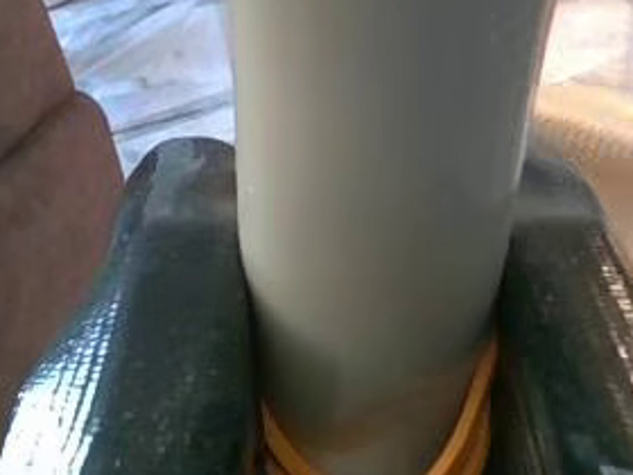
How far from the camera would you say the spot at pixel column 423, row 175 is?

about 6.1 centimeters

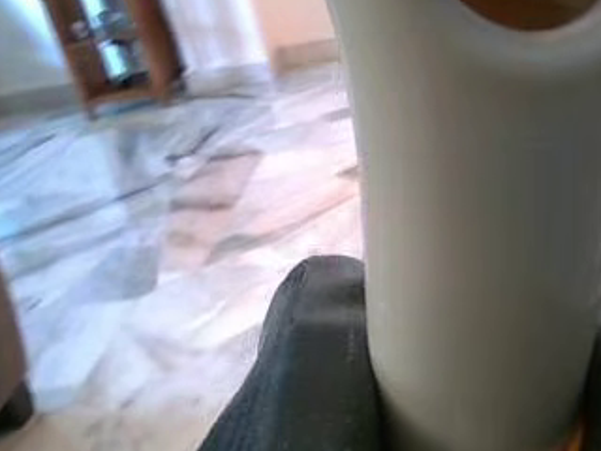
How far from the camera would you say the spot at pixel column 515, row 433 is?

about 6.4 centimeters

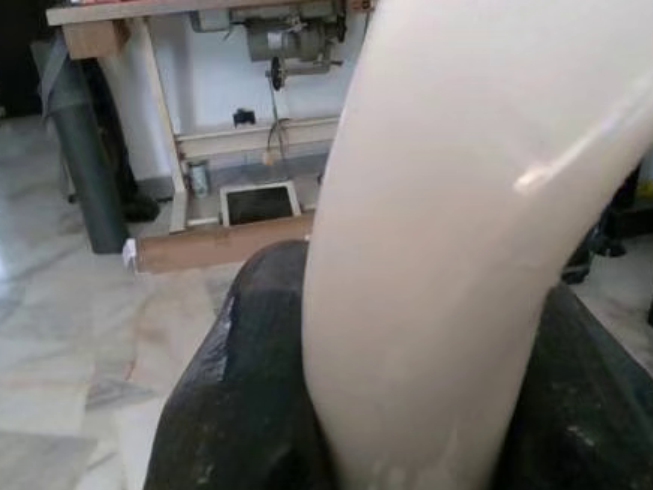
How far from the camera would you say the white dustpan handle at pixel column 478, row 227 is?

about 7.6 centimeters

